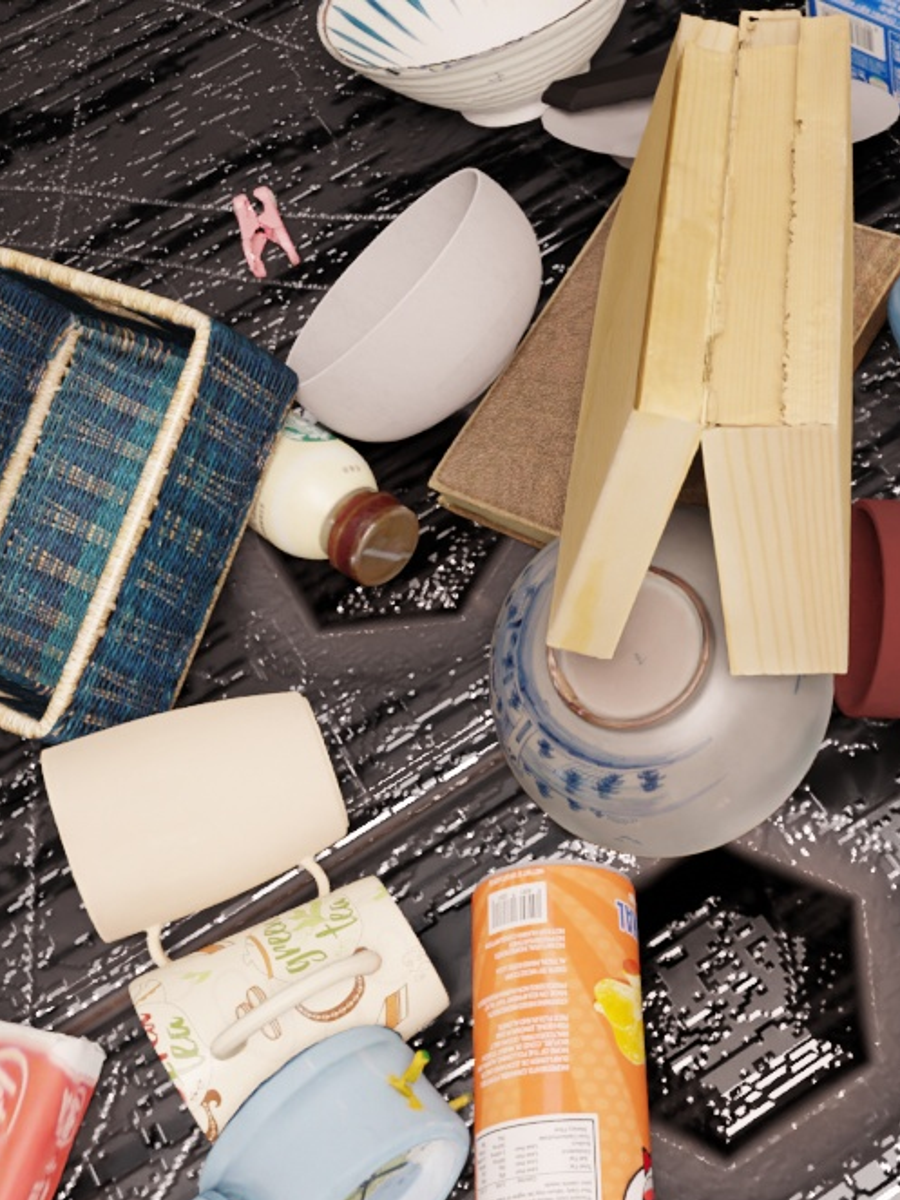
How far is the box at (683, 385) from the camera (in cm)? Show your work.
Endpoints: (750, 12), (733, 674)
Physical size: about 25.4 cm
Size in the image = sqrt((750 - 733)^2 + (674 - 12)^2) = 662 px
Focal length: about 1660 px
Distance from the camera = focal length * physical size / size in the image = 1660 * 25.4 / 662 = 63.7 cm
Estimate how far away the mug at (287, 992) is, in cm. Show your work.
Endpoints: (164, 1069), (420, 940)
Physical size: about 10.5 cm
Size in the image = sqrt((420 - 164)^2 + (1069 - 940)^2) = 287 px
Distance from the camera = focal length * physical size / size in the image = 1660 * 10.5 / 287 = 60.7 cm
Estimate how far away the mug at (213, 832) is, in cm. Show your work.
Endpoints: (64, 851), (331, 762)
Physical size: about 11.3 cm
Size in the image = sqrt((331 - 64)^2 + (851 - 762)^2) = 281 px
Distance from the camera = focal length * physical size / size in the image = 1660 * 11.3 / 281 = 66.8 cm
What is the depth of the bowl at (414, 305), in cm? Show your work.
Endpoints: (524, 212), (316, 420)
Physical size: about 13.5 cm
Size in the image = sqrt((524 - 316)^2 + (420 - 212)^2) = 294 px
Distance from the camera = focal length * physical size / size in the image = 1660 * 13.5 / 294 = 76.2 cm
